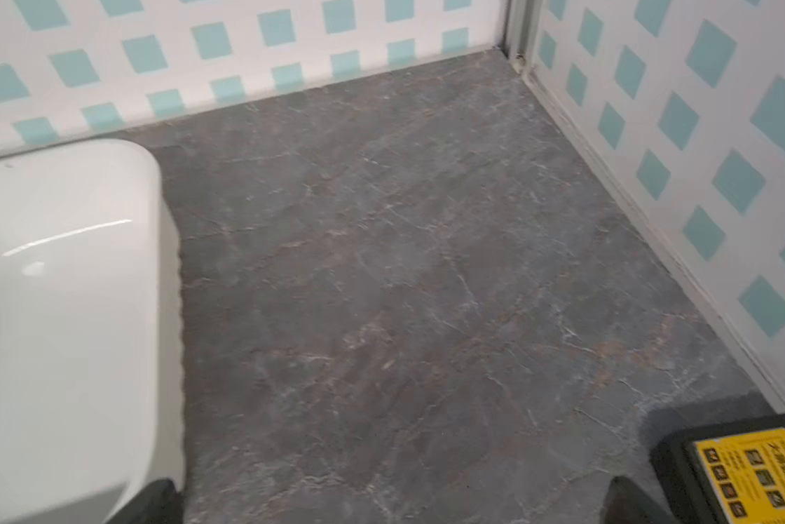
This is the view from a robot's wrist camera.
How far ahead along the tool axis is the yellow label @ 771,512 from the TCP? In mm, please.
approximately 71 mm
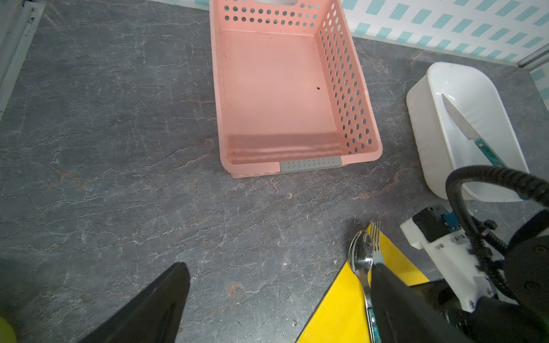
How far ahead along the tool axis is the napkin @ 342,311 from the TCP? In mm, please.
approximately 92 mm
